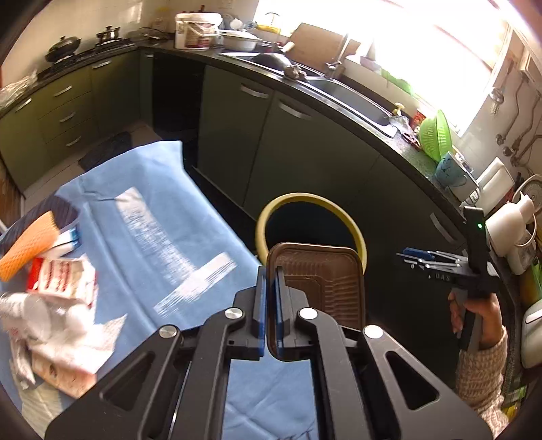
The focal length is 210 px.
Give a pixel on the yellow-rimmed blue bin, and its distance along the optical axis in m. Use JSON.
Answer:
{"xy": [339, 210], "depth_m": 0.449}

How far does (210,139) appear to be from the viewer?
97.6cm

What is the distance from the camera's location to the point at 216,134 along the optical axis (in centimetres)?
91.9

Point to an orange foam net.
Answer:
[27,247]

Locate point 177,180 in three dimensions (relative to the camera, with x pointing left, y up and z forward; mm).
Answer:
(151, 69, 316)

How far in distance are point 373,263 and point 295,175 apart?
466mm

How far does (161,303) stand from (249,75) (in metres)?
0.746

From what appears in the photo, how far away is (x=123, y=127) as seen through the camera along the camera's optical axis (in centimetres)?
130.7

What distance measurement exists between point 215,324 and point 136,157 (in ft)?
1.158

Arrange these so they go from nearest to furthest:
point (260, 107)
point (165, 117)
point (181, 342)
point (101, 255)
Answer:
point (181, 342)
point (101, 255)
point (260, 107)
point (165, 117)

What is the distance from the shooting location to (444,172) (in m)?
0.445

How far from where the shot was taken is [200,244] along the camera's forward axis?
272 mm

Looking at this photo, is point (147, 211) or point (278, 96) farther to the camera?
point (278, 96)

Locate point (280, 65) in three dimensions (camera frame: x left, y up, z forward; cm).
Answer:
(-5.0, 67.3, 71.2)

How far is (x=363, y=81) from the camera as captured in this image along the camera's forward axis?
808mm

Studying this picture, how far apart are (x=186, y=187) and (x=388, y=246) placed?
675mm

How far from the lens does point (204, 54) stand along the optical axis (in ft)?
2.202

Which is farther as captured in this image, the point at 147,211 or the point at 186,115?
the point at 186,115

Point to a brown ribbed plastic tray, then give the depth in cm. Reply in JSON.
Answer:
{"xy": [322, 281], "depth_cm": 12.6}

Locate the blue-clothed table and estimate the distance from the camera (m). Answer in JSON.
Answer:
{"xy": [163, 223], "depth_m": 0.270}

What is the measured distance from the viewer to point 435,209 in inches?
18.51
